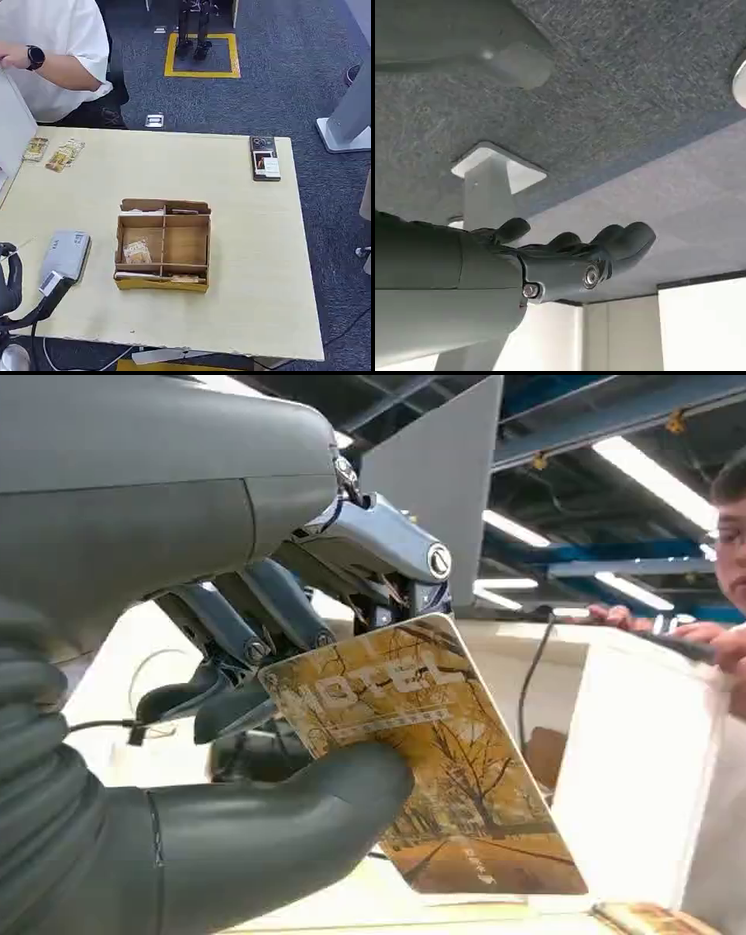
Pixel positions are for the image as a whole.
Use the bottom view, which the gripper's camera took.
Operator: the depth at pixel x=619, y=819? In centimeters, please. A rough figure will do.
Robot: 48cm
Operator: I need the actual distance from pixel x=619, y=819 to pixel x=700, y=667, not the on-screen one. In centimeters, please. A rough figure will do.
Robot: 18cm
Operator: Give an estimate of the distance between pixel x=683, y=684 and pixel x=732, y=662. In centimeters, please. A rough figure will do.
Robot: 7cm
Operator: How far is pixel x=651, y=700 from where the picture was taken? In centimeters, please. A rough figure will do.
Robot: 48cm
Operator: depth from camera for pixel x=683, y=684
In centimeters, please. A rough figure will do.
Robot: 50cm
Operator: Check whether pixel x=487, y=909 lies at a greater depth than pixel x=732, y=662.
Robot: No
